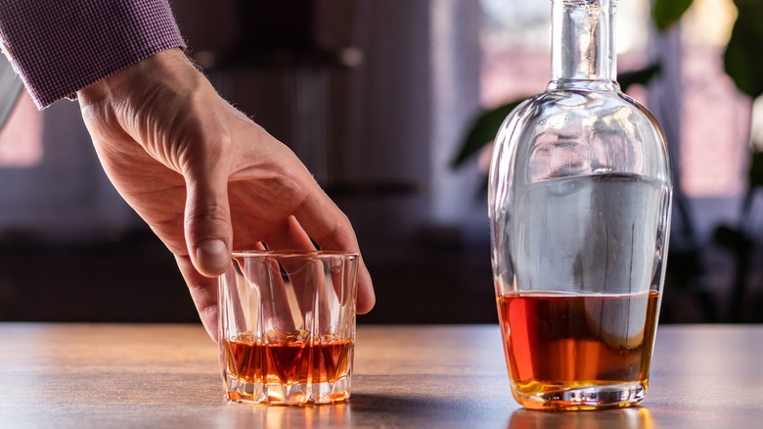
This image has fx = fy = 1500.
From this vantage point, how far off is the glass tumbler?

Approx. 824 mm

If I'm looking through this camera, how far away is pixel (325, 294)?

Approx. 826 mm

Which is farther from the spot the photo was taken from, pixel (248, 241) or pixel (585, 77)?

Pixel (248, 241)

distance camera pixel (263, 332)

Approx. 821 mm

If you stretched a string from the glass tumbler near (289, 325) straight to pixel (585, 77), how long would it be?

Approx. 214 mm

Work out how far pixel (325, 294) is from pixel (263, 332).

Approx. 40 mm

